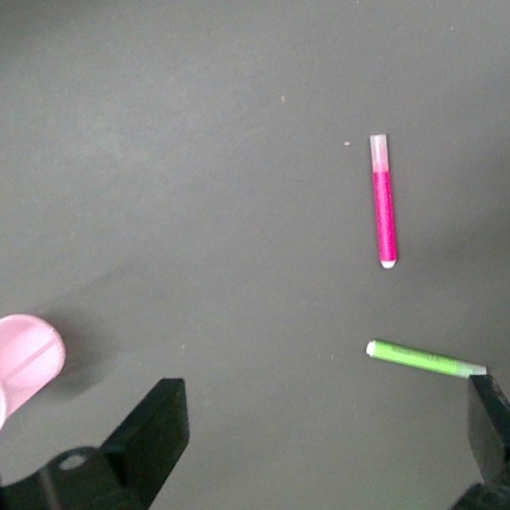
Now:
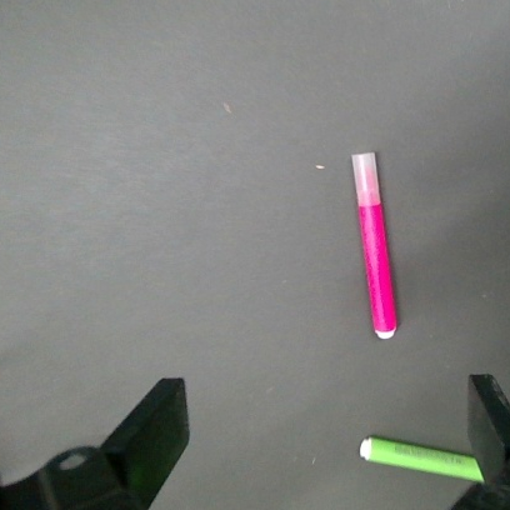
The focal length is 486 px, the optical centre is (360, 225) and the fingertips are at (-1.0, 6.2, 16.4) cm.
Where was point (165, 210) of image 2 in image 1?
[234, 171]
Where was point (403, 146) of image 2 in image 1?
[406, 131]
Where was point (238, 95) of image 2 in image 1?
[291, 90]
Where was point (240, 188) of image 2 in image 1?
[288, 156]
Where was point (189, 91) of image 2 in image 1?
[255, 86]
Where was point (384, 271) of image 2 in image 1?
[389, 220]
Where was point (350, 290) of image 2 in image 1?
[365, 231]
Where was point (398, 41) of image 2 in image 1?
[406, 57]
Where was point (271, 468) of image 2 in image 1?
[301, 361]
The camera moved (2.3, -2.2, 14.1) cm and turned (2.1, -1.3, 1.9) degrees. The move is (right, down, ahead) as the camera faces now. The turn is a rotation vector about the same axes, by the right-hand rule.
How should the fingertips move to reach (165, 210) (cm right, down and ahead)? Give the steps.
In image 1: (234, 171)
Lens distortion: small
With the camera's turn undone = (234, 171) rotated by (-2.1, 1.3, -1.9) degrees = (245, 193)
Parallax in x = 245 - 165 = 80 px
Pixels from centre = 245 - 360 = -115 px
Depth = (focal length * move right - pixels from centre * move ahead) / parallax = (486 * 2.3 - (-115) * 14.1) / 80 = (1117.8 - (-1621.5)) / 80 = 2739.3 / 80 = 34.2 cm
Right of the camera = (x - centre x) * depth / focal length = (165 - 360) * 34.2 / 486 = -13.7 cm
Down from the camera = (y - centre y) * depth / focal length = (210 - 225) * 34.2 / 486 = -1.1 cm
Offset = (right, down, depth) - fingertips = (-13.7, -1.1, 34.2) - (-1.0, 6.2, 16.4) = (-12.7, -7.3, 17.8) cm
Between the fingers? no
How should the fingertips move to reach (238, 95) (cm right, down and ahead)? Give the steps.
In image 1: (291, 90)
Lens distortion: small
With the camera's turn undone = (291, 90) rotated by (-2.1, 1.3, -1.9) degrees = (299, 112)
Parallax in x = 299 - 238 = 61 px
Pixels from centre = 299 - 360 = -61 px
Depth = (focal length * move right - pixels from centre * move ahead) / parallax = (486 * 2.3 - (-61) * 14.1) / 61 = (1117.8 - (-860.1)) / 61 = 1977.9 / 61 = 32.4 cm
Right of the camera = (x - centre x) * depth / focal length = (238 - 360) * 32.4 / 486 = -8.1 cm
Down from the camera = (y - centre y) * depth / focal length = (95 - 225) * 32.4 / 486 = -8.7 cm
Offset = (right, down, depth) - fingertips = (-8.1, -8.7, 32.4) - (-1.0, 6.2, 16.4) = (-7.1, -14.9, 16.0) cm
Between the fingers? no
